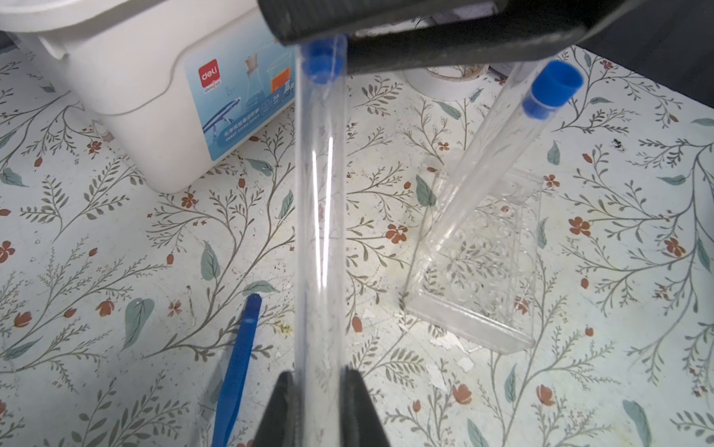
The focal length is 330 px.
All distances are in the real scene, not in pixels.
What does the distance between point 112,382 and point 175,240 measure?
0.10 metres

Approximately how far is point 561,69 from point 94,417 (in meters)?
0.31

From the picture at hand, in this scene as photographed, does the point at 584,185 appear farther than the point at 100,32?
Yes

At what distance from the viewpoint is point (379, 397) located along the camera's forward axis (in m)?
0.23

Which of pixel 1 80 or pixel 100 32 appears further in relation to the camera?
pixel 1 80

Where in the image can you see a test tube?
(320, 213)

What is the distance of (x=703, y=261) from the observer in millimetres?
317

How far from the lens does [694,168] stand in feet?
1.21

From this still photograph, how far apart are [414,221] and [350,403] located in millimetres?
222

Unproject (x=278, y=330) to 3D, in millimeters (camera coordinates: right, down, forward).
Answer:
(-58, 71, 236)

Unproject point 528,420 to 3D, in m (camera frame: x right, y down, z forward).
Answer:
(0.110, 0.119, 0.238)

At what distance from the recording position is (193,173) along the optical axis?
0.26 m

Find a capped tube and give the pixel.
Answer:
(503, 152)

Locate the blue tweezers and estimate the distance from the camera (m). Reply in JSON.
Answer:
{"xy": [234, 391], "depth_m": 0.199}

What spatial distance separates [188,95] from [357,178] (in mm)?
157

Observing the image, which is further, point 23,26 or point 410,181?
point 410,181

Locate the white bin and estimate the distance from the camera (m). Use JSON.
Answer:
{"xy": [132, 76], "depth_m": 0.163}

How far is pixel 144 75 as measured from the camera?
16.9 cm

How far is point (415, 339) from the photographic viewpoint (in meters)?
0.25

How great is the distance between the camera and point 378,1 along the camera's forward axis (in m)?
0.07

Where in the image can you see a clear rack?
[477, 264]

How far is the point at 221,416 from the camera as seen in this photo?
0.19m
